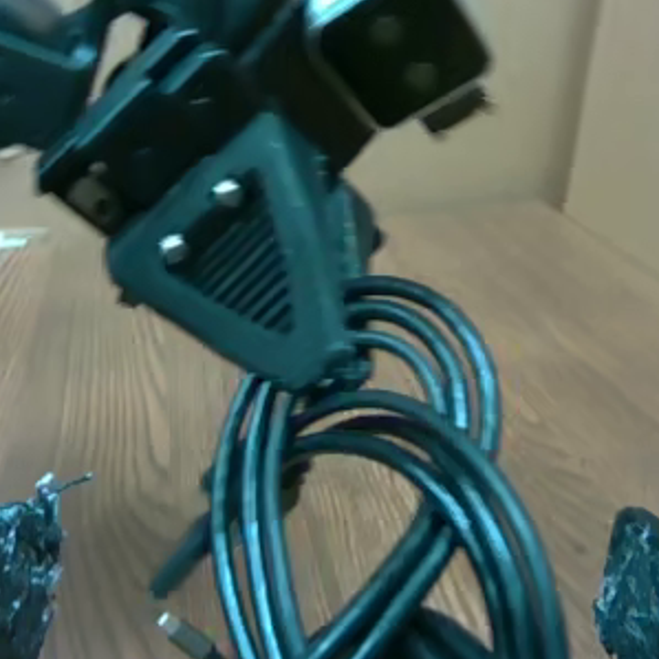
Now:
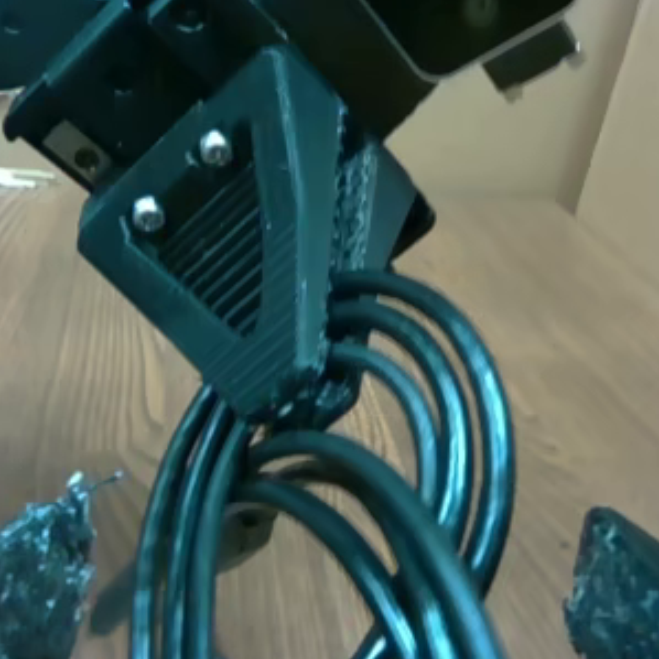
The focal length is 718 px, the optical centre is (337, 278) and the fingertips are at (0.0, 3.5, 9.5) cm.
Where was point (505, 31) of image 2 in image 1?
[437, 92]
